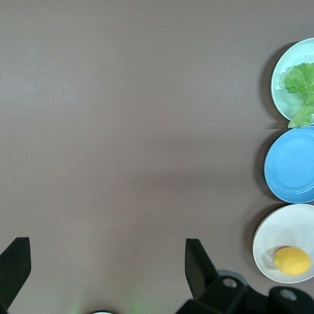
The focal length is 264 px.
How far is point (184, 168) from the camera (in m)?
0.660
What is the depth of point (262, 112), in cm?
64.5
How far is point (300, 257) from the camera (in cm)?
67.1
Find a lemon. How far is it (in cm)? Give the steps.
Pixel: (291, 260)
Edge pixels: (292, 247), (292, 274)
Apparent span = 274 - 247 = 27 px
Actual span: about 6.9 cm
Depth = focal length * actual span / apparent span = 264 * 6.9 / 27 = 67.5 cm
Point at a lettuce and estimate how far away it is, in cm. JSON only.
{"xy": [309, 87], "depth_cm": 62.2}
